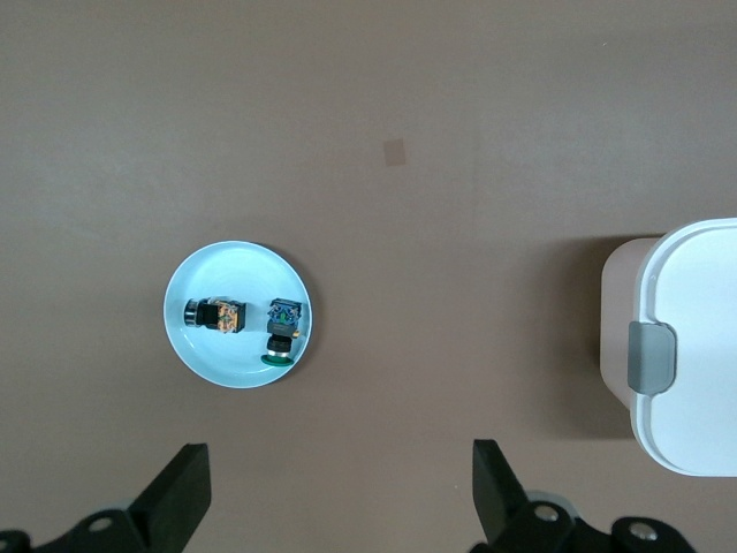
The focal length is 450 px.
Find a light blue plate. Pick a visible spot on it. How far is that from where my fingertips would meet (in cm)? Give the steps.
Where the fingertips would meet: at (344, 450), depth ≈ 16.4 cm
Light blue plate: at (244, 271), depth ≈ 55.5 cm
Ahead = object depth − fingertip depth = 55.5 − 16.4 = 39.1 cm
Right of the fingertips ≈ -14.8 cm
Down from the fingertips ≈ -7.5 cm
Distance = √(ahead² + right² + down²) = √(39.1² + (-14.8)² + (-7.5)²) = 42.5 cm
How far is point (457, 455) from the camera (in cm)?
57.2
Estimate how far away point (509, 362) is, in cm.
55.4
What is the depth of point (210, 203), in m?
0.549
